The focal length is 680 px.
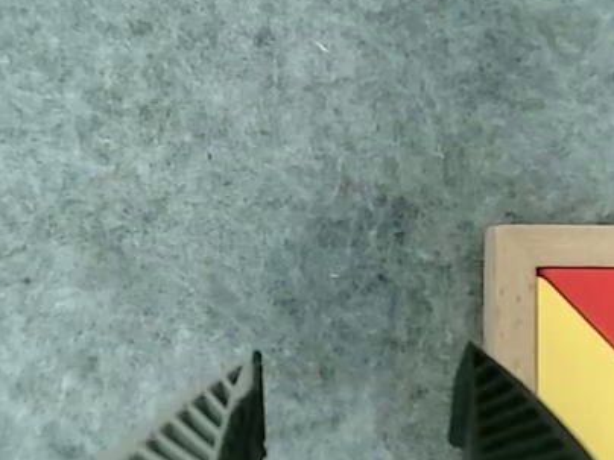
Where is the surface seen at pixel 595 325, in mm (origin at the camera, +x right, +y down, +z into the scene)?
(70, 23, 163)

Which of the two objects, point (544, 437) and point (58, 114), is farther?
point (58, 114)

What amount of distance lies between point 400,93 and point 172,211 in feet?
0.21

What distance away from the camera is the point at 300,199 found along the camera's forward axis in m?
0.17

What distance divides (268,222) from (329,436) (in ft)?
0.18

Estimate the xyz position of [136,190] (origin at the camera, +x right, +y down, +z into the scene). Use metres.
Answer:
(-0.041, -0.009, 0.169)

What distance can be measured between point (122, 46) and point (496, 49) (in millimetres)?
91

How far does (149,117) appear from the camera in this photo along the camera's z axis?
6.73 inches

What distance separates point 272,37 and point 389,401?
0.308ft

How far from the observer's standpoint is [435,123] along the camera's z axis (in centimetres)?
17.2

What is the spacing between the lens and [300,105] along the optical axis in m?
0.17

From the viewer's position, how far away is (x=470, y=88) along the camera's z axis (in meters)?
0.17

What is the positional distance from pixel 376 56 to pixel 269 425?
0.09 m

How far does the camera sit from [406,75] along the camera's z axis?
6.82 inches

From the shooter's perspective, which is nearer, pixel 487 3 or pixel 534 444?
pixel 534 444

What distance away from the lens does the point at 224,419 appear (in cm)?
10.7

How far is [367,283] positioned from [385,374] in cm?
2.3

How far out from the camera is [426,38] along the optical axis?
0.569ft

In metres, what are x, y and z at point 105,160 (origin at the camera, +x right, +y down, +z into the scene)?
(-0.048, -0.017, 0.170)

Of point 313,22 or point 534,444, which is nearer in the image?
point 534,444

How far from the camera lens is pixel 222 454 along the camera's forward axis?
100 millimetres
